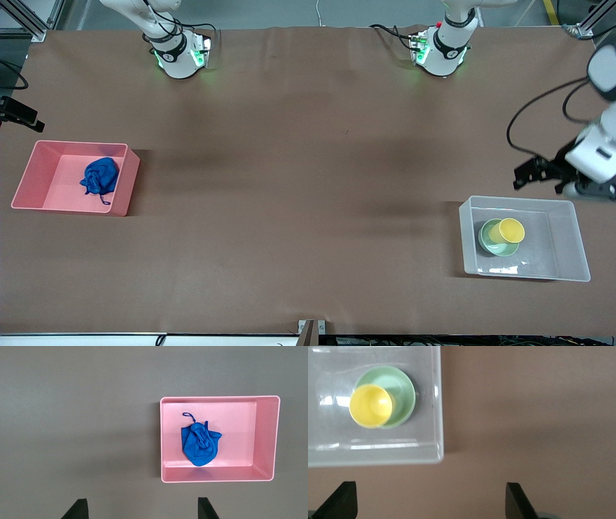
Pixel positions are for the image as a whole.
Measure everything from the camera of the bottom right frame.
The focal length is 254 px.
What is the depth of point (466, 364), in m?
0.538
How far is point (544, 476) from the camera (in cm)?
54.3
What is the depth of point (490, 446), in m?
0.541
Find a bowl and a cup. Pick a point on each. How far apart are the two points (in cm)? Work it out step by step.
Bowl: at (403, 390), depth ≈ 53.6 cm
Cup: at (371, 405), depth ≈ 45.9 cm
Difference in the image plane ≈ 5.4 cm
Depth difference = 53.6 - 45.9 = 7.7 cm
Distance = √(difference in the image plane² + depth difference²) = √(5.4² + 7.7²) = 9.4 cm
